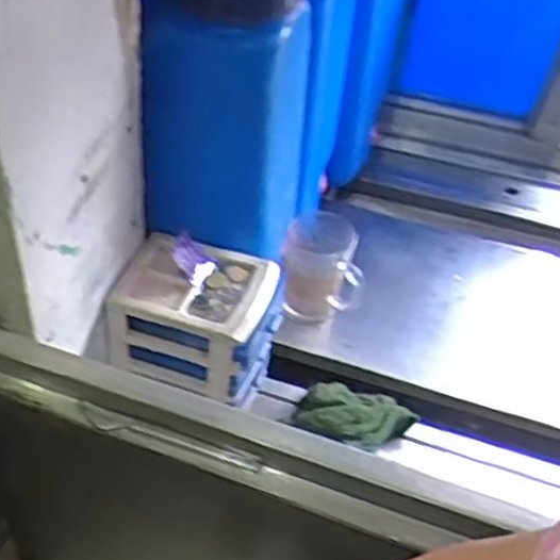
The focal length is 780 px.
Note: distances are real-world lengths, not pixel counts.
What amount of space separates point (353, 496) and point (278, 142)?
464mm

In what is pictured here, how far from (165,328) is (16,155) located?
30.2 cm

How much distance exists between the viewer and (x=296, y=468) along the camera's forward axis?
619 mm

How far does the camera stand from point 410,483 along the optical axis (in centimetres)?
60.5

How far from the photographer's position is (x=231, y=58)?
2.740ft

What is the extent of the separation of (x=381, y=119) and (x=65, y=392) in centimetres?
91.6

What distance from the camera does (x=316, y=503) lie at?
23.99 inches

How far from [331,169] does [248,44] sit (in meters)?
0.479

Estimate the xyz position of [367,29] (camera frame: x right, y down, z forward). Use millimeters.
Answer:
(112, -334, 1154)

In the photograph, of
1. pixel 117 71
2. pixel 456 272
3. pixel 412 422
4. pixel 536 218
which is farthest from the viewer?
pixel 536 218

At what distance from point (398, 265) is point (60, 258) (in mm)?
575

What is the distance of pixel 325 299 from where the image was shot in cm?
104.4

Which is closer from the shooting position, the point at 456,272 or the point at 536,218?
the point at 456,272

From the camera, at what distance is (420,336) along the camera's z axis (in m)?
1.108

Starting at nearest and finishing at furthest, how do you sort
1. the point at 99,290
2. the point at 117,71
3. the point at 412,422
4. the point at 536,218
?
the point at 117,71 → the point at 99,290 → the point at 412,422 → the point at 536,218

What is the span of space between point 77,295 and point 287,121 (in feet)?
1.073

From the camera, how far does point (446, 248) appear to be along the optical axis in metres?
1.227

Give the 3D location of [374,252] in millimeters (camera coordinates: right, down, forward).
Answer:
(131, -34, 1169)

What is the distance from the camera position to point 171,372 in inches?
35.20

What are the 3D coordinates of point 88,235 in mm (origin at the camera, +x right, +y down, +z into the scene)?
(-189, -44, 768)

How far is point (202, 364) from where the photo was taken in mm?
873

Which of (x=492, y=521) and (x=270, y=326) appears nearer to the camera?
(x=492, y=521)

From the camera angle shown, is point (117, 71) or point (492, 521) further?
point (117, 71)
